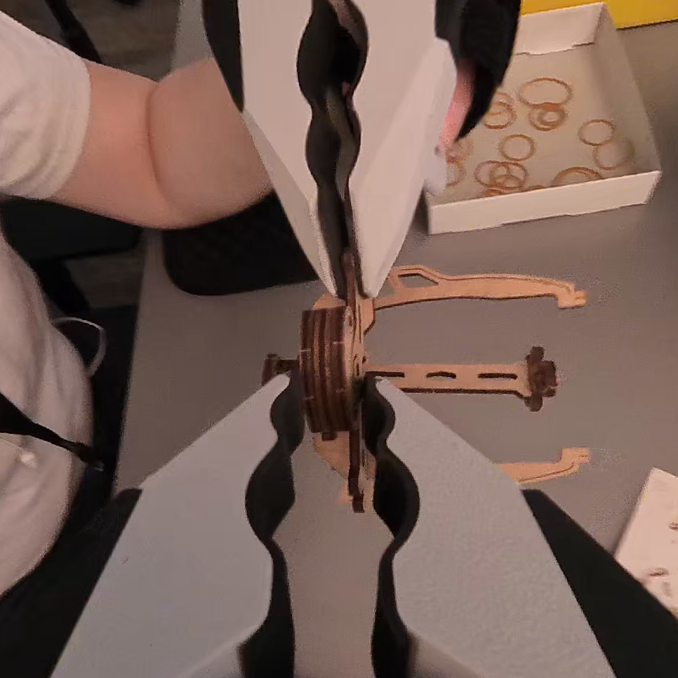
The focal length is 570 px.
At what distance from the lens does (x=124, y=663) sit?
0.204 feet

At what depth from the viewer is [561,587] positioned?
2.86 inches

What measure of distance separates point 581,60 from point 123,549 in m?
0.588

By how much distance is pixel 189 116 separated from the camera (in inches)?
16.61

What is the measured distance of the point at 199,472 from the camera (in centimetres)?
9.6

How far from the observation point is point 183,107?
42.2 cm

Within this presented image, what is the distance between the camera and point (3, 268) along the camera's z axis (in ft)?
1.432

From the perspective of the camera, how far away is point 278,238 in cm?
47.8

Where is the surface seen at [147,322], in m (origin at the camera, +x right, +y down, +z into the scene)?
(-0.162, -0.009, 0.484)

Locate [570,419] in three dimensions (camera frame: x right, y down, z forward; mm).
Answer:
(159, 59, 386)

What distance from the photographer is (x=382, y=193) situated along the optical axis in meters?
0.154

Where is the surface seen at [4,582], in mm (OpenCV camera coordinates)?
(-299, 219, 476)

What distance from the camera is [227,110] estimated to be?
414 mm

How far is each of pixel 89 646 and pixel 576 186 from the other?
0.451m
